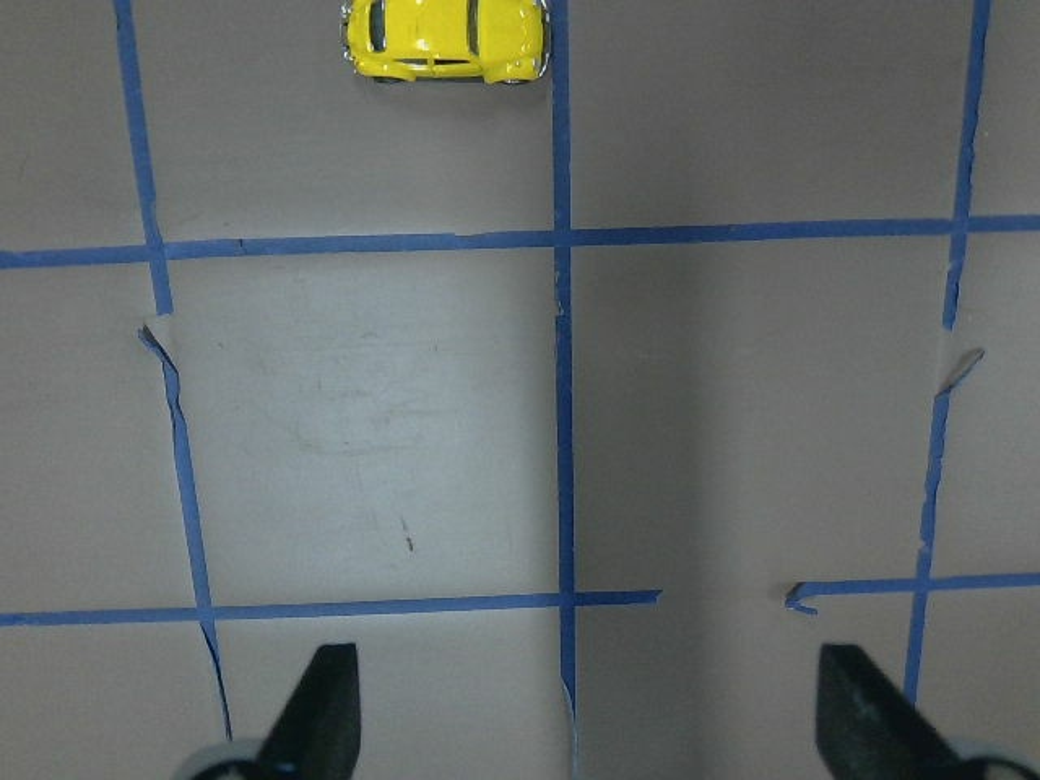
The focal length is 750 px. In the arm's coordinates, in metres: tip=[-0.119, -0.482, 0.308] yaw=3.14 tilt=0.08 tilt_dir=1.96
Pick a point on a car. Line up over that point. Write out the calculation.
Car: pixel (493, 41)
Going straight down, the gripper lands at: (531, 387)
Gap right in the image ~ -0.017 m
Gap up in the image ~ 0.195 m
Image right, in the arm's axes = (cos(yaw), sin(yaw)) = (cos(3.14), sin(3.14)) = (-1.000, 0.002)
Image up, in the arm's axes = (-sin(yaw), cos(yaw)) = (-0.002, -1.000)
Move = gap right * image right + gap up * image up = -0.017 * (-1.000, 0.002) + 0.195 * (-0.002, -1.000) = (0.017, -0.195) m
Goal = tip + move = (-0.119, -0.482) + (0.017, -0.195) = (-0.102, -0.677) m
Length of the move = sqrt(0.017**2 + (-0.195)**2) = 0.196 m
Lined up already (within 0.02 m)? 0.196 >= 0.02, so no
